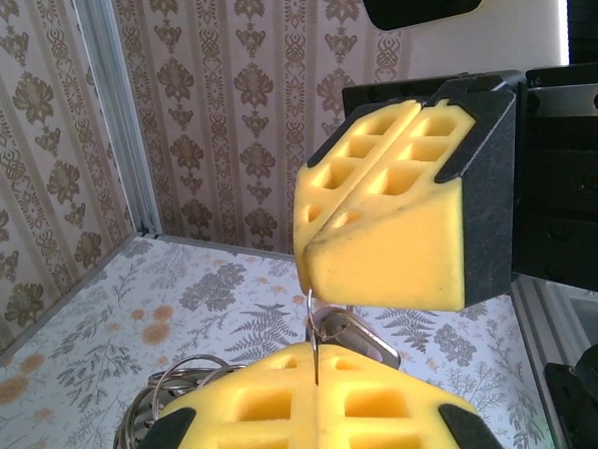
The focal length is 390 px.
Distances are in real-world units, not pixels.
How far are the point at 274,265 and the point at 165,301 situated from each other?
194mm

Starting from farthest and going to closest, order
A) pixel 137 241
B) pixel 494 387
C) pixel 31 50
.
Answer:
pixel 137 241, pixel 31 50, pixel 494 387

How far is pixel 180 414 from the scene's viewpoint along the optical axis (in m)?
0.063

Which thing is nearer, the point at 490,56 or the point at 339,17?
the point at 490,56

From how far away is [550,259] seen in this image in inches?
4.92

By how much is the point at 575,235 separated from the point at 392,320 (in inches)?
20.03

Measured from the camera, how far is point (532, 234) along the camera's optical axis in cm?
12.7

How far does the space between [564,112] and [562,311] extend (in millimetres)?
626

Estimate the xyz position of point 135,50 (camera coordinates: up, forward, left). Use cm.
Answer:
(29.4, 65.9, 27.6)

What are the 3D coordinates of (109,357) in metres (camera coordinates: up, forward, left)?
(-0.183, 0.545, 0.262)

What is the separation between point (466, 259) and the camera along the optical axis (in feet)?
0.309

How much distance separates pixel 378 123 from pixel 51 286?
27.21 inches

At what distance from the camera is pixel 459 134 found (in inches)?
3.84

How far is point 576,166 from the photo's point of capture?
114 millimetres

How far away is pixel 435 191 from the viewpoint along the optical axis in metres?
0.085

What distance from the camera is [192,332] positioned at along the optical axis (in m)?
0.582

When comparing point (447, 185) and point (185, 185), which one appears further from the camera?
point (185, 185)

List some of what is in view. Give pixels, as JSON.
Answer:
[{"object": "keyring", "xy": [312, 326]}]
